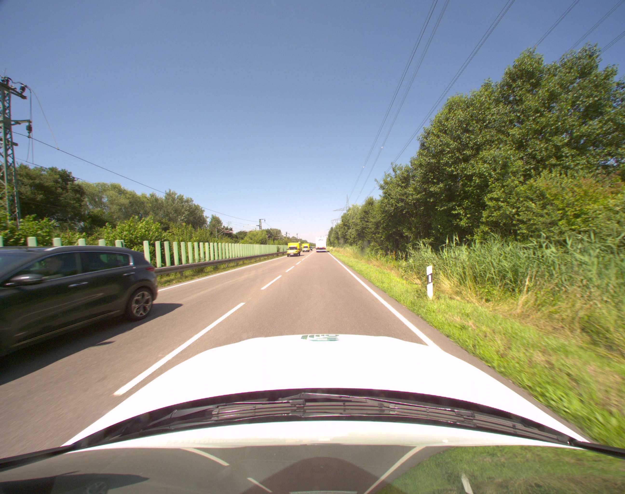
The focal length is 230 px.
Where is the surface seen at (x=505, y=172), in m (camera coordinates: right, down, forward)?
(6.94, -2.64, 8.61)

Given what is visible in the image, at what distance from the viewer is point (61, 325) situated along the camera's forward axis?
11.6ft

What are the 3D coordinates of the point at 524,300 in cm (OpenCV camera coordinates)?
(463, 120, 522)

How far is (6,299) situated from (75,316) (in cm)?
80

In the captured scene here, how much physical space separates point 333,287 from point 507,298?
16.4 ft

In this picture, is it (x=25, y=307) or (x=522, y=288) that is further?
(x=522, y=288)

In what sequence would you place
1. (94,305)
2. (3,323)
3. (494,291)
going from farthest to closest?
(494,291) > (94,305) > (3,323)

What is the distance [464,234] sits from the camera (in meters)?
11.2

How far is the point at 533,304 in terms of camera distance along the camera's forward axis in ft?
16.8

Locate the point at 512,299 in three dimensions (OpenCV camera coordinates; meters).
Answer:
(4.69, 1.27, 5.60)

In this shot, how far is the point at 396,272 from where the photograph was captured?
12985 millimetres

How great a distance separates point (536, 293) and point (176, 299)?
8830 millimetres

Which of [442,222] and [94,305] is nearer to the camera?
[94,305]

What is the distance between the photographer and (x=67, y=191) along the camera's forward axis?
1442 inches

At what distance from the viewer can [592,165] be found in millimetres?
8357

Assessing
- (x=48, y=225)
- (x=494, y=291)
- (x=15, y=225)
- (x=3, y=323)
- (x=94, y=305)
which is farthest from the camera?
(x=48, y=225)

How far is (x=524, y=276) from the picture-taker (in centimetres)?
562

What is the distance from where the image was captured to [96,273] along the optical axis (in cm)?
419

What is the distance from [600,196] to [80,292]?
12458 mm

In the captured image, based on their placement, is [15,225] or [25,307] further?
[15,225]

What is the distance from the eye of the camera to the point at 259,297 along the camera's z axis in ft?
23.6

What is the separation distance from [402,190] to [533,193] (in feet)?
26.7

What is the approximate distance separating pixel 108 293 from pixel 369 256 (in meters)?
24.2
